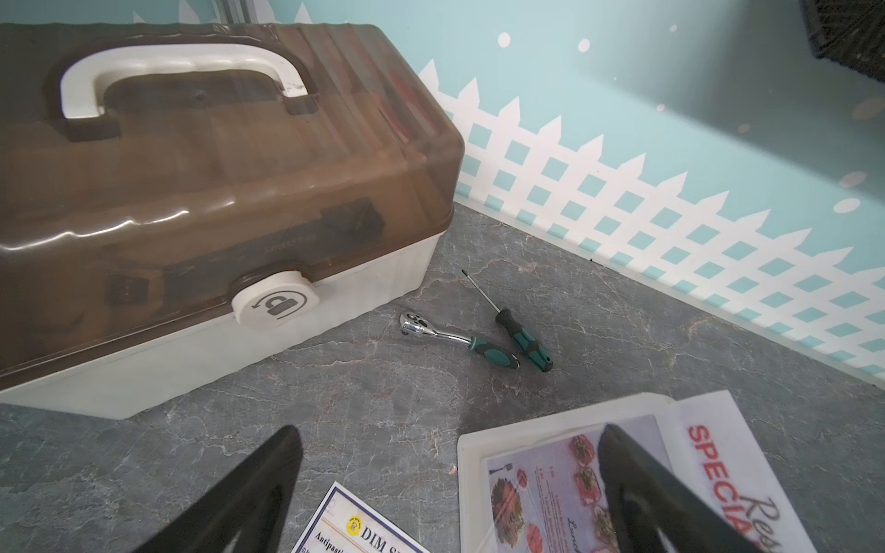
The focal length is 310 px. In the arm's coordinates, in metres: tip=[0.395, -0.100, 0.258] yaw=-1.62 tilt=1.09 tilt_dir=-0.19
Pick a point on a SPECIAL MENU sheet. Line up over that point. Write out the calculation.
SPECIAL MENU sheet: at (708, 420)
Going straight down, the gripper lands at: (379, 479)
Gap right in the image ≈ 0.138 m
Gap up in the image ≈ 0.015 m
Image right, in the arm's axes = (cos(yaw), sin(yaw)) = (cos(-1.62), sin(-1.62)) = (-0.049, -0.999)
Image up, in the arm's axes = (-sin(yaw), cos(yaw)) = (0.999, -0.049)
Move = gap right * image right + gap up * image up = 0.138 * (-0.049, -0.999) + 0.015 * (0.999, -0.049) = (0.008, -0.139) m
New position = tip + move = (0.395, -0.100) + (0.008, -0.139) = (0.403, -0.239) m
Length of the move = sqrt(0.008^2 + (-0.139)^2) = 0.139 m
Lined up before moving (within 0.02 m)? 0.139 >= 0.02, so no
